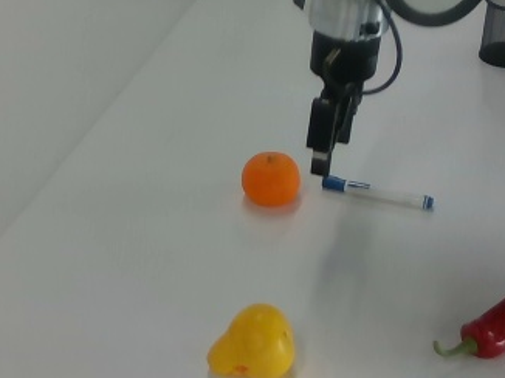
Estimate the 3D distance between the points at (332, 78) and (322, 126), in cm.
5.4
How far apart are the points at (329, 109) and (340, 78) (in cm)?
3.9
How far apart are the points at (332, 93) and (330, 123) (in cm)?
3.9
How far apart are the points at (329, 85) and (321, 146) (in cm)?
6.7
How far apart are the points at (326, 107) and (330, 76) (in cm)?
3.8
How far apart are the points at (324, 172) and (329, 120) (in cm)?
7.8
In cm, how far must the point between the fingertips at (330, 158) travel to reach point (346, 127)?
4.9
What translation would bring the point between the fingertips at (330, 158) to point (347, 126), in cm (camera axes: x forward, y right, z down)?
1.8, 2.4, -4.0
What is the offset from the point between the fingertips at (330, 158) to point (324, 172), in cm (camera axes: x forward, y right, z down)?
-4.8, -1.5, 1.8
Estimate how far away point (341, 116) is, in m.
1.059
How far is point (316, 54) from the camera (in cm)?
104.0
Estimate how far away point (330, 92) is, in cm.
104.4
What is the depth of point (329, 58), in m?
1.027
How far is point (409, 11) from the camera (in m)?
0.886
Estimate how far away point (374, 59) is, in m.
1.033
